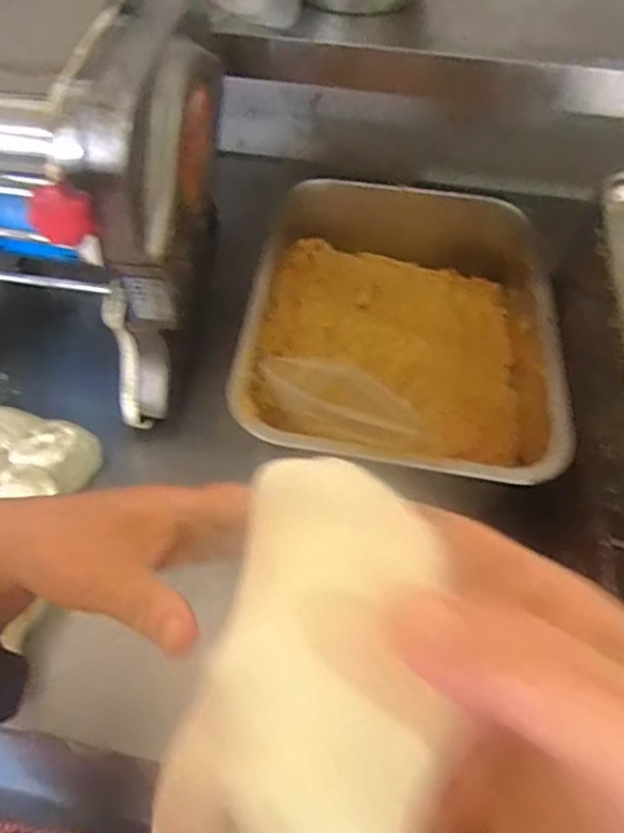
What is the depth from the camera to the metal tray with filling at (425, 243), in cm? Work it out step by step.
Opposite edges: (227, 383), (567, 383)
Physical span parallel to the image plane ≈ 32.5 cm
Span in pixels = 567 − 227 = 340 px
Focal length ≈ 670 px
Depth = focal length × physical span / span in pixels = 670 × 32.5 / 340 = 64.0 cm
